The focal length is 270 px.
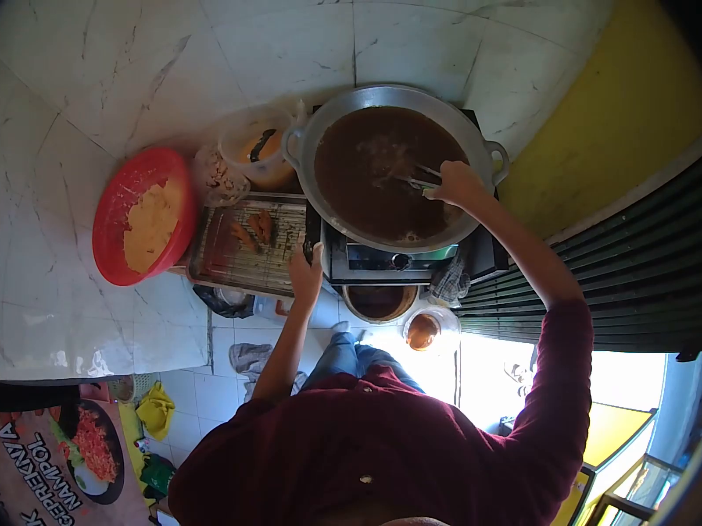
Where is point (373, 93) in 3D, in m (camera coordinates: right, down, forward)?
(0.063, -0.415, 0.571)

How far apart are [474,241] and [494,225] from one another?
30.8 cm

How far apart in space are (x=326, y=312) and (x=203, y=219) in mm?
806

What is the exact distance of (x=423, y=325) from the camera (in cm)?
135.6

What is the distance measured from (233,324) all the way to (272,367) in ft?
3.611

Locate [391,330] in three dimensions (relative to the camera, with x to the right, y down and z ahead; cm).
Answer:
(21.3, 34.6, 135.8)

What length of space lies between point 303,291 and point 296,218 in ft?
1.049

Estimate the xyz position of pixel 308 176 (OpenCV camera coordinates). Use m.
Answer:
(-0.087, -0.182, 0.543)

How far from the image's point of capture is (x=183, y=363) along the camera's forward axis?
3.585 feet

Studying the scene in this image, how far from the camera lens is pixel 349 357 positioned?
0.824m

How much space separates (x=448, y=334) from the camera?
4.376 feet

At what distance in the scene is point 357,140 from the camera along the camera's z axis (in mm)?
576

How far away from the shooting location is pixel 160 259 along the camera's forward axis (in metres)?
0.564

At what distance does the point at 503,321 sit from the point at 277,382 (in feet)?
2.536

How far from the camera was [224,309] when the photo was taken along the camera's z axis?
4.038 ft

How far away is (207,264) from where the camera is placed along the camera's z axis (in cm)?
72.1

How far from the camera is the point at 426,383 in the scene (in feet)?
4.254

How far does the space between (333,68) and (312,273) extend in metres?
0.487
